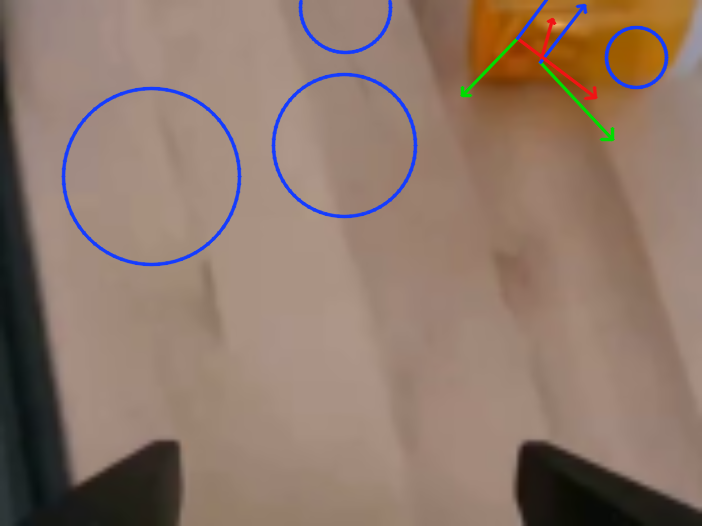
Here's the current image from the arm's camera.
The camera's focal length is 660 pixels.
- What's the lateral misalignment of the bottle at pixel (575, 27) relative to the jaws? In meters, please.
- 0.077 m to the right, approximately.
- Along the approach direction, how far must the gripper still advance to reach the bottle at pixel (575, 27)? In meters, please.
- About 0.132 m.
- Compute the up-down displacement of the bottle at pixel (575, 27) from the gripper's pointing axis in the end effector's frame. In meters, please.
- Move 0.080 m up.
